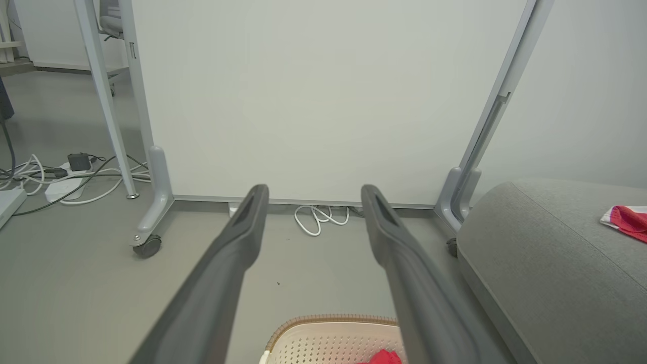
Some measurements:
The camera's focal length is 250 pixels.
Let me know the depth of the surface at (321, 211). 887mm
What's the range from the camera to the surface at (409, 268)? 63mm
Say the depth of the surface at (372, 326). 421mm
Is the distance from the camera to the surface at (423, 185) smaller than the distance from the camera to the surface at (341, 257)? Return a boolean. false
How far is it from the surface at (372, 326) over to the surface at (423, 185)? 555mm
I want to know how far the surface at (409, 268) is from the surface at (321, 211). 832mm
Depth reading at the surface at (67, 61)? 2153mm
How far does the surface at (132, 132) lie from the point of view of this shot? 1377mm
